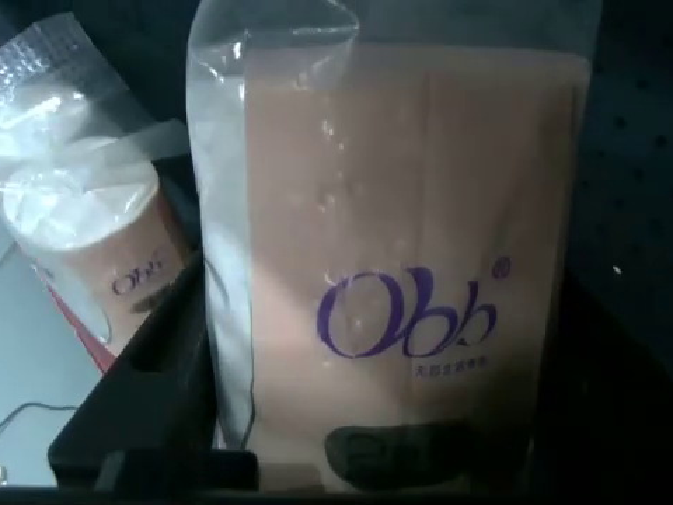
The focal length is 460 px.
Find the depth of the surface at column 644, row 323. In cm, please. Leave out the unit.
31.7

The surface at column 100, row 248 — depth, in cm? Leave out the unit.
21.7

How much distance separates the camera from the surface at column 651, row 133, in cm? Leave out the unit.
27.8

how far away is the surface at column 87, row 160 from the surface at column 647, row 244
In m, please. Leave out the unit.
0.340

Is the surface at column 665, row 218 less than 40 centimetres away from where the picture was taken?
Yes

